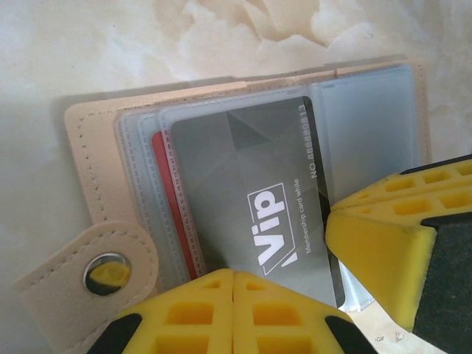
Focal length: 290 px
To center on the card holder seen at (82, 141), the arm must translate left.
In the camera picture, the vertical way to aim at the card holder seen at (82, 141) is up.
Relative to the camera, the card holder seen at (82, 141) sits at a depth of 0.082 meters.
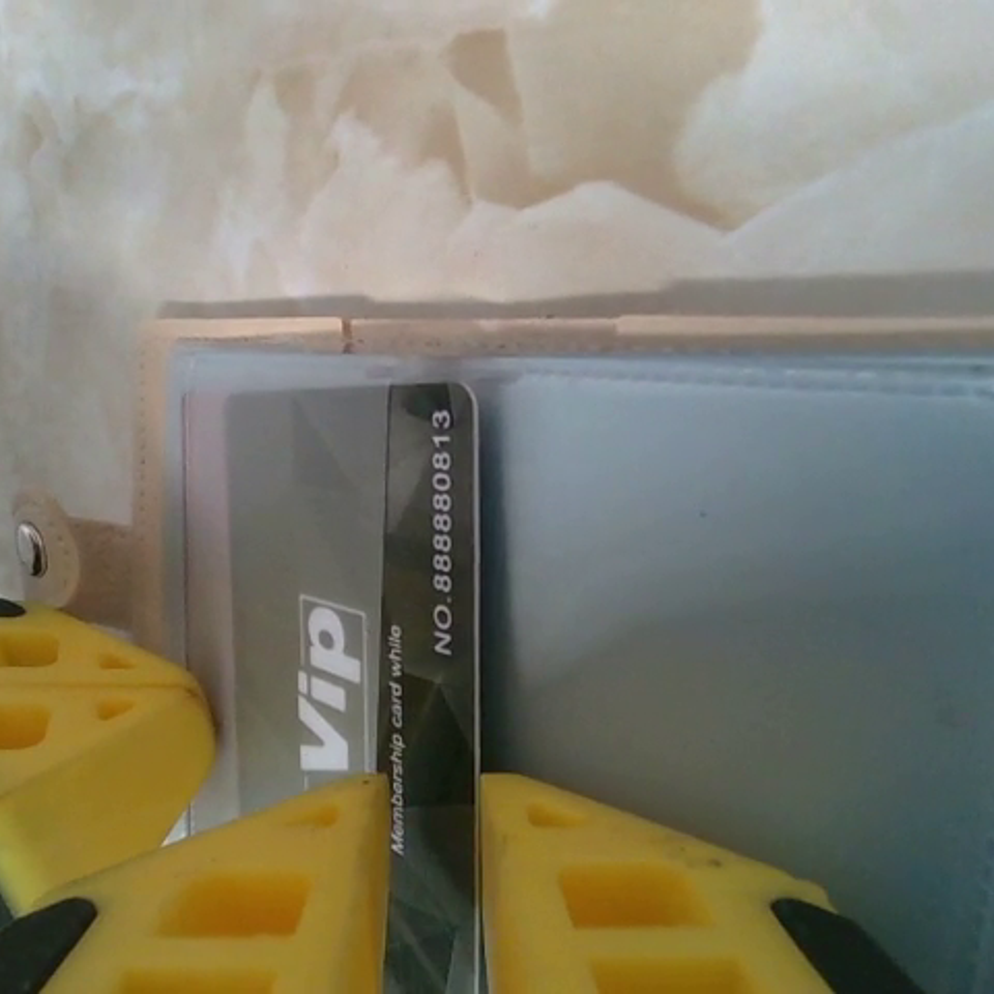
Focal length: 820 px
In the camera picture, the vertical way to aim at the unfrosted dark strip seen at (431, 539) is up.
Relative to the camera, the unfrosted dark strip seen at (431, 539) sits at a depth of 0.093 meters.
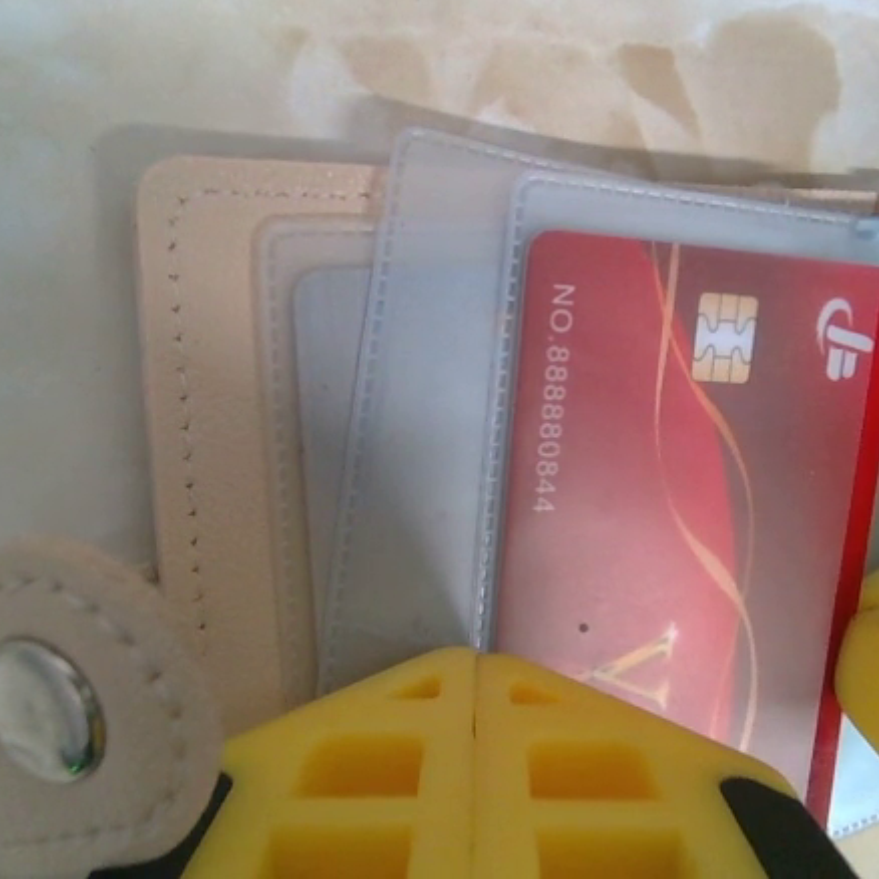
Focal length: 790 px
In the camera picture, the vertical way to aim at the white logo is up.
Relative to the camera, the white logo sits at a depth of 0.103 meters.
